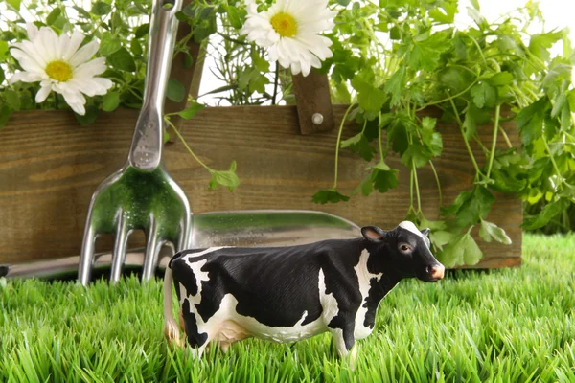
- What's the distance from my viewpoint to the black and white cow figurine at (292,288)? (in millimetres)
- 423 mm.
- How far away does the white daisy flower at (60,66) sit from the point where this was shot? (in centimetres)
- 60.5 cm.
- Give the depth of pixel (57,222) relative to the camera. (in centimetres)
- 68.4 cm.
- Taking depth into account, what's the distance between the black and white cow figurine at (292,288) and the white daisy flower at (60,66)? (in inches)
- 10.4 in.
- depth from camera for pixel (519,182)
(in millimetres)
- 651 mm.
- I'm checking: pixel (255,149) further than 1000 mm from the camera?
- No.
